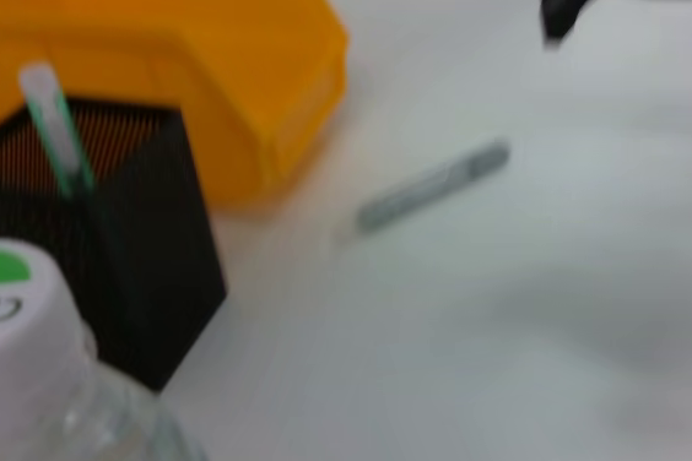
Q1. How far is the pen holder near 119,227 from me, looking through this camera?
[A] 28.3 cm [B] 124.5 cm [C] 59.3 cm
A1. [A]

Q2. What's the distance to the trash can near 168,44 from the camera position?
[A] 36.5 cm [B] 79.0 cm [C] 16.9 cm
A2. [A]

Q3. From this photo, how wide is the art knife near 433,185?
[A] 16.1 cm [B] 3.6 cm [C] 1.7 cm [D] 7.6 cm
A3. [C]

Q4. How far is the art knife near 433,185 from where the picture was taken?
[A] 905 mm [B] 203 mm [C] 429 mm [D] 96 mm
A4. [C]

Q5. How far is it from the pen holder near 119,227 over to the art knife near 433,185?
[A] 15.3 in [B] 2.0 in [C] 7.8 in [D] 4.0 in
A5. [C]

